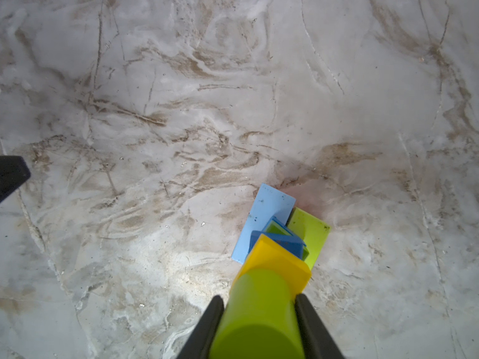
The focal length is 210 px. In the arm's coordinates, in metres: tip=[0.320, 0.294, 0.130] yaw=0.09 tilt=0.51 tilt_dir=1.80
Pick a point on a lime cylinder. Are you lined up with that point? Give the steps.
Lime cylinder: pixel (262, 327)
Where the gripper would land: (257, 306)
Offset right in the picture ≈ 0.005 m
Offset up in the picture ≈ 0.010 m, after correcting for the viewing angle (in raw pixels, the point is below the landing spot)
Picture right, in the arm's axes = (cos(yaw), sin(yaw)) = (cos(0.09), sin(0.09)) = (0.996, 0.090)
Picture up, in the arm's axes = (-sin(yaw), cos(yaw)) = (-0.090, 0.996)
Move = offset right × picture right + offset up × picture up = 0.005 × (0.996, 0.090) + 0.010 × (-0.090, 0.996) = (0.004, 0.010) m
Target = tip + move = (0.320, 0.294) + (0.004, 0.010) = (0.324, 0.304) m
Distance to move = √(0.004² + 0.010²) = 0.011 m
Lined up (within 0.02 m)? 0.011 < 0.02, so yes
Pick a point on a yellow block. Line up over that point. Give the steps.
Yellow block: pixel (269, 255)
Where the gripper would land: (257, 306)
Offset right in the picture ≈ 0.006 m
Offset up in the picture ≈ 0.019 m
Picture right, in the arm's axes = (cos(yaw), sin(yaw)) = (cos(0.09), sin(0.09)) = (0.996, 0.090)
Picture up, in the arm's axes = (-sin(yaw), cos(yaw)) = (-0.090, 0.996)
Move = offset right × picture right + offset up × picture up = 0.006 × (0.996, 0.090) + 0.019 × (-0.090, 0.996) = (0.004, 0.019) m
Target = tip + move = (0.320, 0.294) + (0.004, 0.019) = (0.324, 0.313) m
Distance to move = √(0.004² + 0.019²) = 0.019 m
Lined up already (within 0.02 m)? 0.019 < 0.02, so yes
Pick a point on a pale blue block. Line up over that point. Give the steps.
Pale blue block: pixel (273, 204)
Where the gripper would land: (257, 306)
Offset right in the picture ≈ 0.008 m
Offset up in the picture ≈ 0.039 m
Picture right, in the arm's axes = (cos(yaw), sin(yaw)) = (cos(0.09), sin(0.09)) = (0.996, 0.090)
Picture up, in the arm's axes = (-sin(yaw), cos(yaw)) = (-0.090, 0.996)
Move = offset right × picture right + offset up × picture up = 0.008 × (0.996, 0.090) + 0.039 × (-0.090, 0.996) = (0.004, 0.040) m
Target = tip + move = (0.320, 0.294) + (0.004, 0.040) = (0.324, 0.334) m
Distance to move = √(0.004² + 0.040²) = 0.040 m
Lined up already (within 0.02 m)? 0.040 ≥ 0.02, so no
